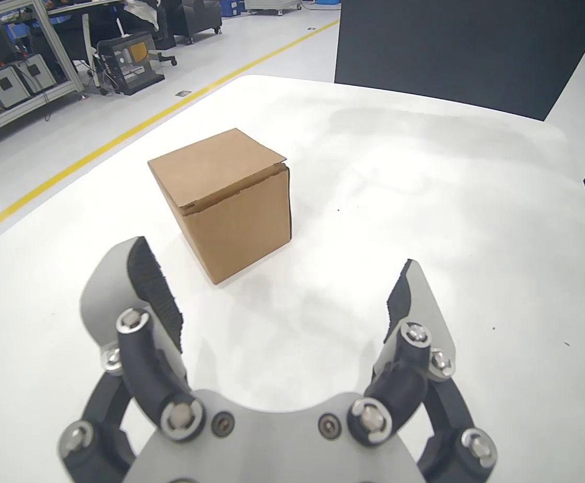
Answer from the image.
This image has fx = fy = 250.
The surface at (196, 354) is it farther from camera than the surface at (252, 77)? True or false? Answer: false
Of the surface at (79, 130) and the surface at (128, 101), which one is farther from the camera? Answer: the surface at (128, 101)
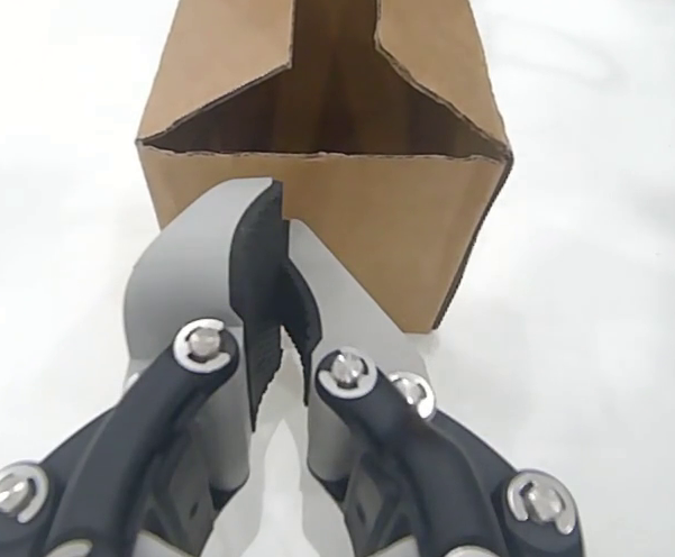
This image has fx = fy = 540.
The surface at (523, 167) is it farther from camera than the surface at (648, 477)? True or false? Answer: true
Of the surface at (400, 294) and the surface at (10, 254), which one is farther from the camera? Answer: the surface at (10, 254)
